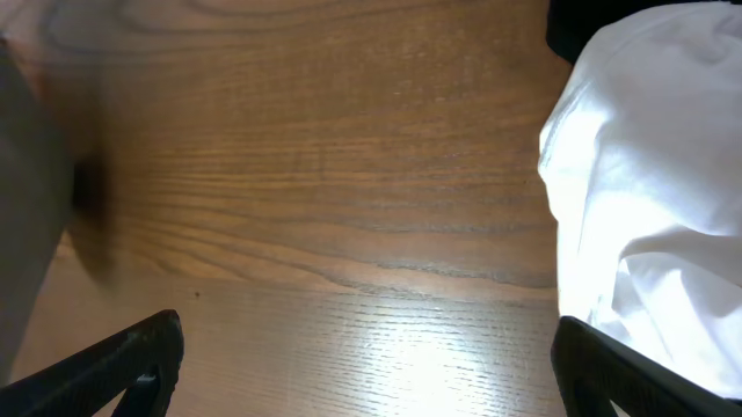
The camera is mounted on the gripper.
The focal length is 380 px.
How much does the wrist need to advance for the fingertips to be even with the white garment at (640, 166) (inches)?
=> Around 3.1in.
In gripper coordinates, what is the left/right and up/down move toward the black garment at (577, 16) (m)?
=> 0.114m to the right and 0.081m up.
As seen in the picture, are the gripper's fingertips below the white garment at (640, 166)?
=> Yes.
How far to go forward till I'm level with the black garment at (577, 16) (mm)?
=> Around 157mm.
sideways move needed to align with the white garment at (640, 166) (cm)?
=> 11.3cm to the right.
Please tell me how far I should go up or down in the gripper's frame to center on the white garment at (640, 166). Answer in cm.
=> 2.2cm up.
